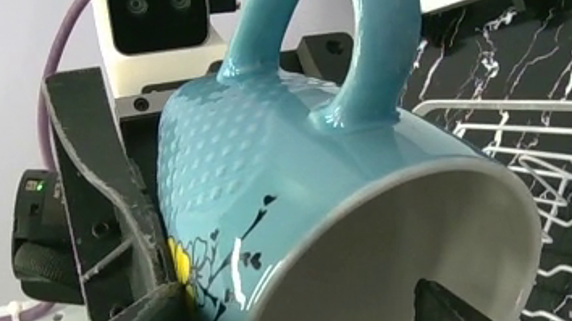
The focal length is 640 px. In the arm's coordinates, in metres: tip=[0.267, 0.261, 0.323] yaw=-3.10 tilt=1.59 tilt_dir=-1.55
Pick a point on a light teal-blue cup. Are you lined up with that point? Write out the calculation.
Light teal-blue cup: pixel (314, 199)
Going straight down, the gripper lands at: (357, 319)
Error right in the image ≈ 0.033 m (as if seen from straight overhead; perspective puts the point's pixel left of the landing spot)
Error up in the image ≈ -0.003 m
Image right, in the arm's axes = (cos(yaw), sin(yaw)) = (cos(-3.10), sin(-3.10)) = (-0.999, -0.042)
Image up, in the arm's axes = (-sin(yaw), cos(yaw)) = (0.042, -0.999)
Move = error right · image right + error up · image up = 0.033 · (-0.999, -0.042) + (-0.003) · (0.042, -0.999) = (-0.033, 0.002) m
Goal = tip + move = (0.267, 0.261) + (-0.033, 0.002) = (0.234, 0.263) m
Length of the move = √((-0.033)² + 0.002²) = 0.033 m
Lined up (within 0.02 m)? 0.033 ≥ 0.02, so no
